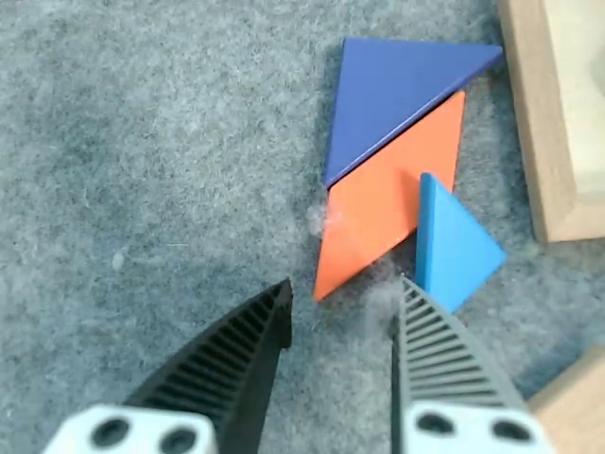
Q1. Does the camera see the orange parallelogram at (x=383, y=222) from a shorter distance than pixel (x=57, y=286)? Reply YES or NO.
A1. YES

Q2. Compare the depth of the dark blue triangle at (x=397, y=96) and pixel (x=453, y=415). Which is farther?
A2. the dark blue triangle at (x=397, y=96)

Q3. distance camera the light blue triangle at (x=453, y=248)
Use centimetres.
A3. around 11.5 cm

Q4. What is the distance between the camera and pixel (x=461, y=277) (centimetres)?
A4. around 11.7 cm

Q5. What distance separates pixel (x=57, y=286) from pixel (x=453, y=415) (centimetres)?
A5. around 13.8 cm

